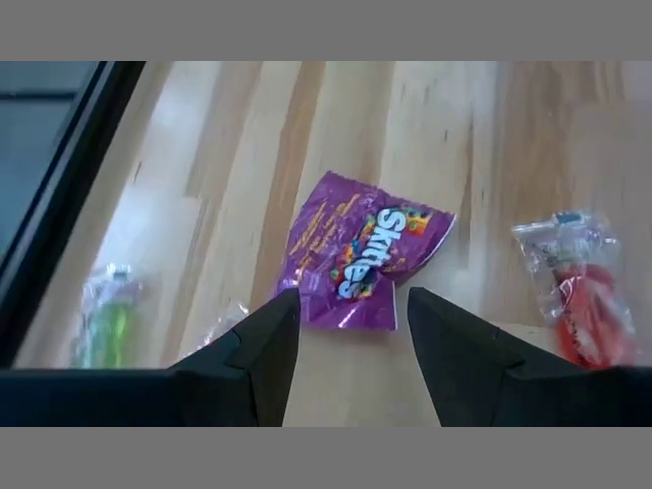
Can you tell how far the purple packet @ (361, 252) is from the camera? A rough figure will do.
6 inches
